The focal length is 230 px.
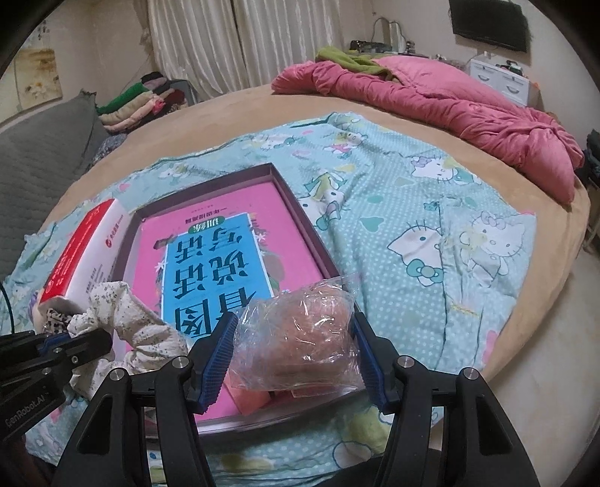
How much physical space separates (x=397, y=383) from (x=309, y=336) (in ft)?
0.134

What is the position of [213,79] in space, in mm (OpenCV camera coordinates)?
(-934, -2008, 1925)

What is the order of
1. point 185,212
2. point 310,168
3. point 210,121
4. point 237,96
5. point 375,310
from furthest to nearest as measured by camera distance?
point 237,96
point 210,121
point 310,168
point 185,212
point 375,310

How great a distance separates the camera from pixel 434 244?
0.213 m

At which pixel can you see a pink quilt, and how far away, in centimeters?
(450,105), 38.8 centimeters

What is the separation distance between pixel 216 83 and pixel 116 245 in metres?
2.718

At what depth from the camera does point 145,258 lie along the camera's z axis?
0.253 metres

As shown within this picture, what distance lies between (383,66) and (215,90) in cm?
219.2

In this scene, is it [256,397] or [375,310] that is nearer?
[256,397]

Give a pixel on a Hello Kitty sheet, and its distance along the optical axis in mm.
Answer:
[431,232], 223 mm

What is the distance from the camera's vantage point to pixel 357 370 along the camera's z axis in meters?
0.091

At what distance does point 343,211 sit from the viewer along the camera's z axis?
0.839 ft

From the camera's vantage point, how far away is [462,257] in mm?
191

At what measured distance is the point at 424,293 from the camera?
7.16 inches

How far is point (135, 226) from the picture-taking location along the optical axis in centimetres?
27.7

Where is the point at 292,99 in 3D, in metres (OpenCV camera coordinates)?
(-0.014, -0.646, 0.794)

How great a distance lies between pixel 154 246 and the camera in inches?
10.46

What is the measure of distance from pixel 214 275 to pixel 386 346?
183mm

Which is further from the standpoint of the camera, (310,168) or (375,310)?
(310,168)
